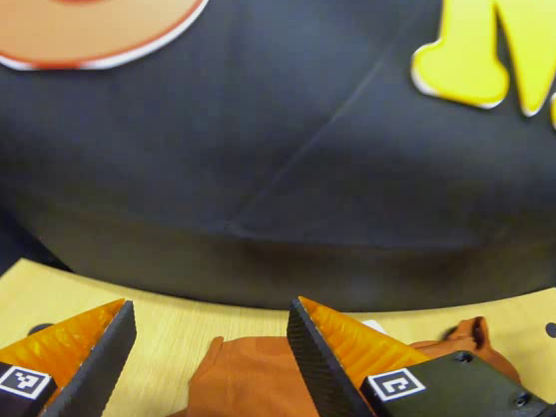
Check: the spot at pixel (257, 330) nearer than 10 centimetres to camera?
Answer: no
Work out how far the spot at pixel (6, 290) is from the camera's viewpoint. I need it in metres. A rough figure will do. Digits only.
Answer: 0.27
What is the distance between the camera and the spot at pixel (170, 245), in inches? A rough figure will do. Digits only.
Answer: 11
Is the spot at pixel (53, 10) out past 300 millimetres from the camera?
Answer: no
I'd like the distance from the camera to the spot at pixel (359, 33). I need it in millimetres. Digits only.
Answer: 172
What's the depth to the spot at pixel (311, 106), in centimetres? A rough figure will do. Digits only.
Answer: 20
